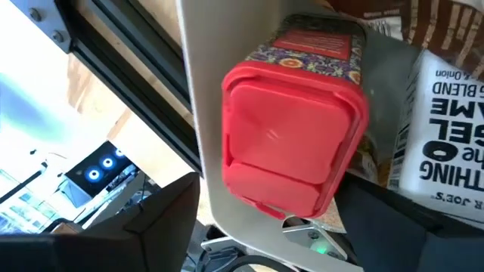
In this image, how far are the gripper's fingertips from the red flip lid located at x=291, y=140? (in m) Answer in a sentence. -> The red flip lid located at x=291, y=140 sits 0.033 meters from the gripper's fingertips.
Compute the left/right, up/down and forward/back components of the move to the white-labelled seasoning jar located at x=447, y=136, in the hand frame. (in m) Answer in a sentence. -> Relative to the jaws and in their own frame, the white-labelled seasoning jar located at x=447, y=136 is 0.058 meters to the right, 0.028 meters up and 0.019 meters back.
